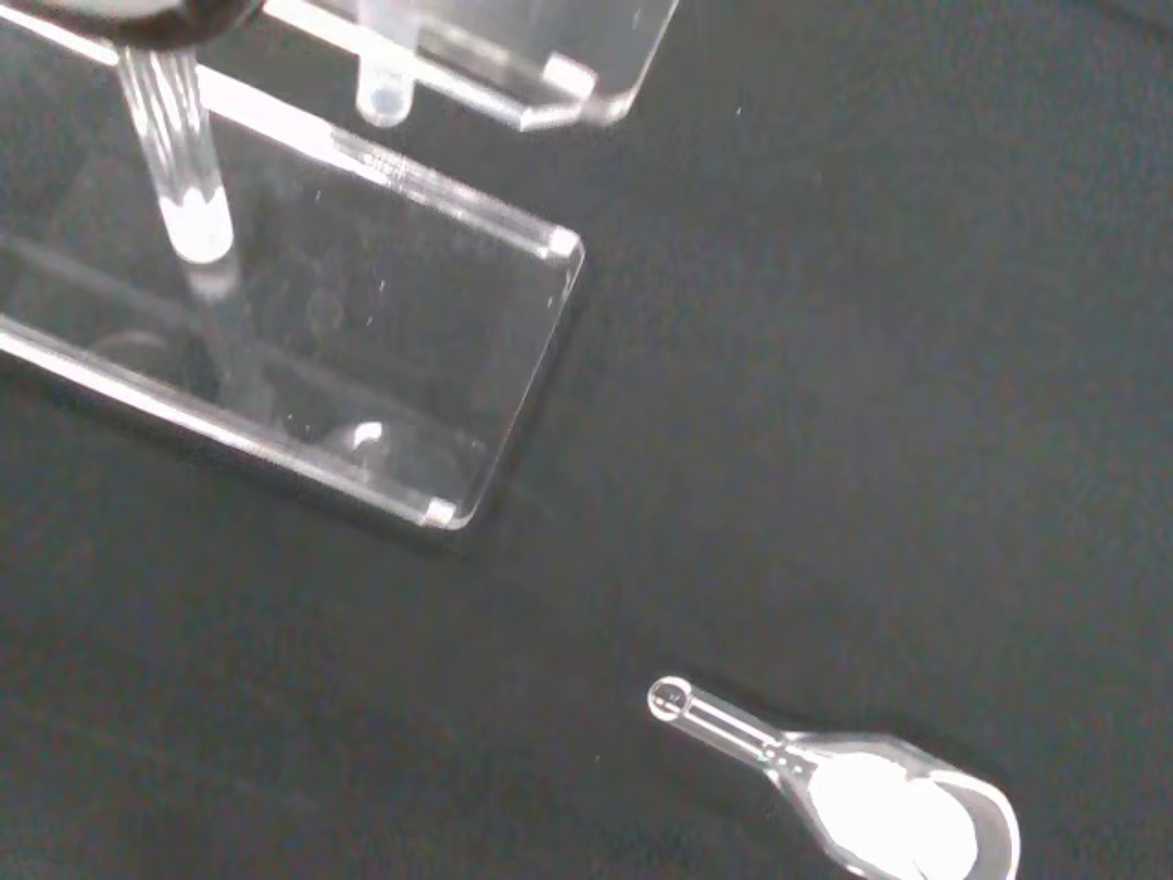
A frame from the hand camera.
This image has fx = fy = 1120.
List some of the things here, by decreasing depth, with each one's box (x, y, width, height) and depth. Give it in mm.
- clear plastic tray: [0, 7, 583, 523], 323 mm
- clear glass test tube: [117, 48, 118, 216], 250 mm

